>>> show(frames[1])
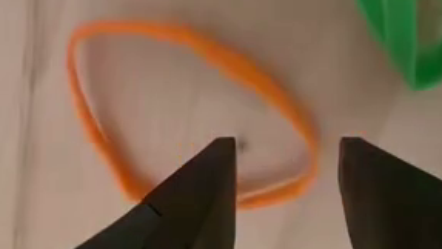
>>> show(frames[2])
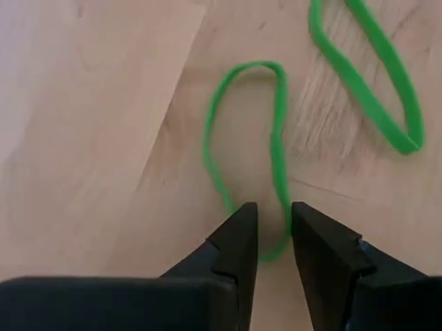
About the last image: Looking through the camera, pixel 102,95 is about 11.8 cm away.
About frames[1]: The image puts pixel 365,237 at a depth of 9.4 cm.
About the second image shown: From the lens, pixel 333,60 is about 11.5 cm away.
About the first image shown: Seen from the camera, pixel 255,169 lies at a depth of 13.4 cm.
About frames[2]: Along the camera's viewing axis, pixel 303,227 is 8.8 cm out.
